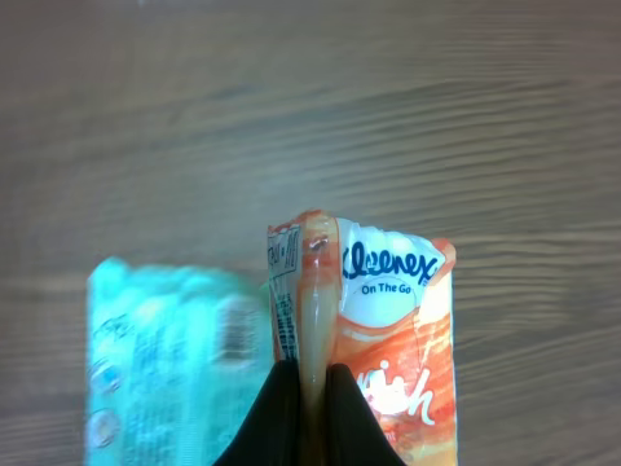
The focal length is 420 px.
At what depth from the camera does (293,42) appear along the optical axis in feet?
0.999

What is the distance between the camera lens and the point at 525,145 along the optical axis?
32.2 cm

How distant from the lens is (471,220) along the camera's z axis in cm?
30.7

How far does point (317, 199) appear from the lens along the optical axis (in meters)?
0.292

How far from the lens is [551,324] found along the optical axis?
306 mm

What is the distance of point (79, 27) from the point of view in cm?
28.3

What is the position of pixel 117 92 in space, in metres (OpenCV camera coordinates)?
(-0.129, -0.094, 0.281)

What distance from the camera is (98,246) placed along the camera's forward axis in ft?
0.875

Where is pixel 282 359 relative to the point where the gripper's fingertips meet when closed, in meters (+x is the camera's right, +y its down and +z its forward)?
(-0.007, -0.007, -0.003)

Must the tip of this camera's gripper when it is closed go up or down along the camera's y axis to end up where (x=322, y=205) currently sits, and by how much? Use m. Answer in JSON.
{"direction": "up", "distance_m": 0.054}

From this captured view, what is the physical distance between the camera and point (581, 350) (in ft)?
1.005

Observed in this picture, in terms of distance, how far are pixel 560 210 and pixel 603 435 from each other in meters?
0.168

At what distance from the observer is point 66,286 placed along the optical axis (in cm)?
26.1

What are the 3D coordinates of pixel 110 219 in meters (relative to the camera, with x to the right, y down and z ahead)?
(-0.128, -0.009, 0.270)

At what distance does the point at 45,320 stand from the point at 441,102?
0.308m

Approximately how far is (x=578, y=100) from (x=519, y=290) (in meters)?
0.166

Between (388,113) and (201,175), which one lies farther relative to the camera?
(388,113)

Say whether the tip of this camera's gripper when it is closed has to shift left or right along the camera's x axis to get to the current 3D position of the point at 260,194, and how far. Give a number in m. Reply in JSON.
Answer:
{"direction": "left", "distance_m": 0.035}

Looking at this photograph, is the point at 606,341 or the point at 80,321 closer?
the point at 80,321

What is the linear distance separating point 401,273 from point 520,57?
305 mm

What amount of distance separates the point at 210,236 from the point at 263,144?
73 millimetres

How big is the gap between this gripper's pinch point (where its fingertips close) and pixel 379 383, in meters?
0.020

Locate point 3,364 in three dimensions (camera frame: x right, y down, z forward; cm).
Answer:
(-18.2, 7.8, 25.0)

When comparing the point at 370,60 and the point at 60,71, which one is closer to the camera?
the point at 60,71

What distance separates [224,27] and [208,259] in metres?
0.165
